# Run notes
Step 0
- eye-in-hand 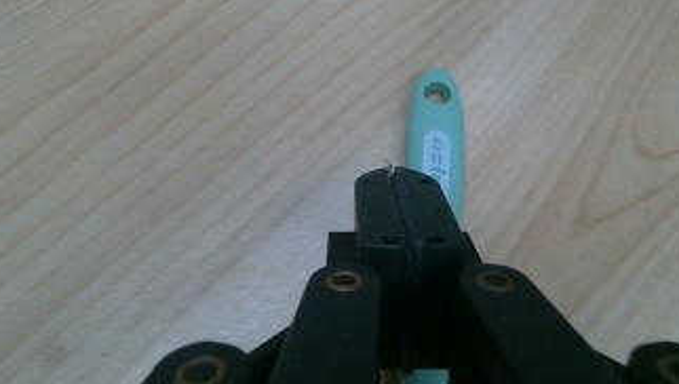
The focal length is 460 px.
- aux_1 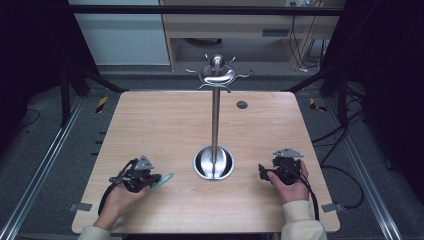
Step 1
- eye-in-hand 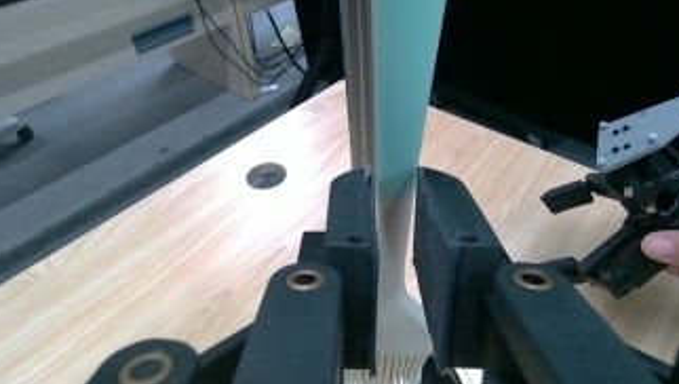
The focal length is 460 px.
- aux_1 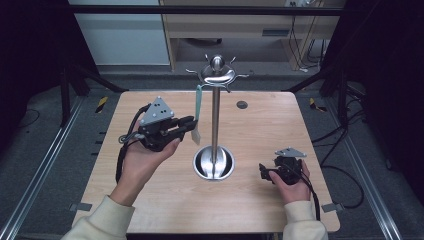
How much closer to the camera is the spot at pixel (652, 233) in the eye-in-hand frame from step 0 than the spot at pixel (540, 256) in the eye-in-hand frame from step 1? 0.326 m.
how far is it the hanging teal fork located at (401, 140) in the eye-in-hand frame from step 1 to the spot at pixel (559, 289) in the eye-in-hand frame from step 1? 0.043 m.
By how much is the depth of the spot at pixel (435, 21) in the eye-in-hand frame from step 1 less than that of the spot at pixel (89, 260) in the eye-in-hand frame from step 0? 0.035 m.
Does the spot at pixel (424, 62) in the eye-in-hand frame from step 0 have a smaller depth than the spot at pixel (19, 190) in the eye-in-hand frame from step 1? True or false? True.
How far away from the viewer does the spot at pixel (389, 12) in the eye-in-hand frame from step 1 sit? 0.078 m.
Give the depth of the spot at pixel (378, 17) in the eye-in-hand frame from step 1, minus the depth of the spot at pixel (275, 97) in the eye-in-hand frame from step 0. -0.052 m.
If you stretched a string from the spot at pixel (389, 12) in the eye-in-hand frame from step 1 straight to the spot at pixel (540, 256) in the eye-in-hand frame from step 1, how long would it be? 0.421 m.
